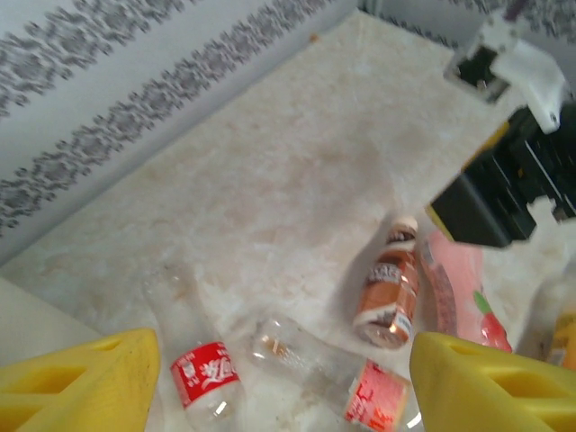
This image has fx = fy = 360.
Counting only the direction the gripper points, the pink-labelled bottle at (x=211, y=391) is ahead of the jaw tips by 162 millimeters.
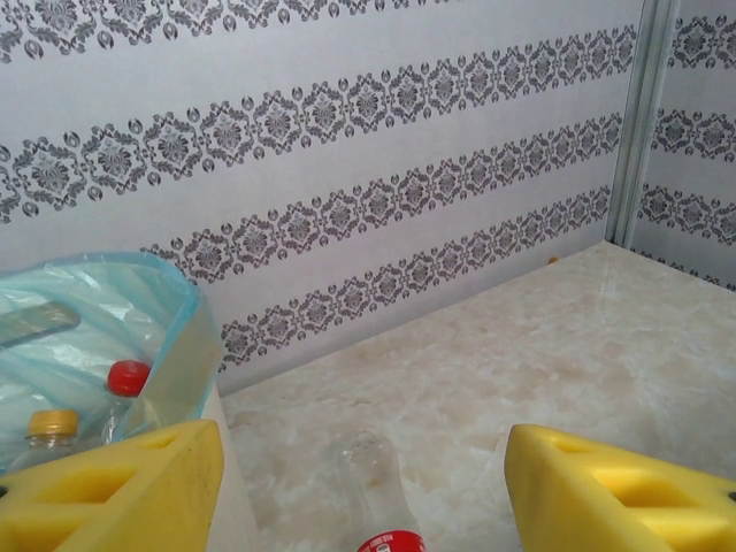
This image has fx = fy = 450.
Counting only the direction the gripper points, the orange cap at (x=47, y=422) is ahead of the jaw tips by 170 millimeters.
